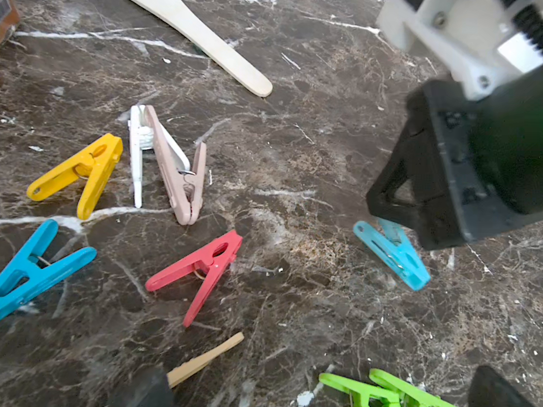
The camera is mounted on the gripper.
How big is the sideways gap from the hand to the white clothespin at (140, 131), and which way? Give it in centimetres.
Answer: left by 11.7
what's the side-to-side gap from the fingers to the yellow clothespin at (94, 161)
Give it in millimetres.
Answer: left by 134
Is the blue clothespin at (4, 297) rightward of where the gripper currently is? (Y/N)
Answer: N
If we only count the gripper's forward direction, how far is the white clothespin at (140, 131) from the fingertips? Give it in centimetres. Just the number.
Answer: 15.1
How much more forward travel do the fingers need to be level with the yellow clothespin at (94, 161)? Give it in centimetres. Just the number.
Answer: 12.5
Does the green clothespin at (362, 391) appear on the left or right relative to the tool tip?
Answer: right
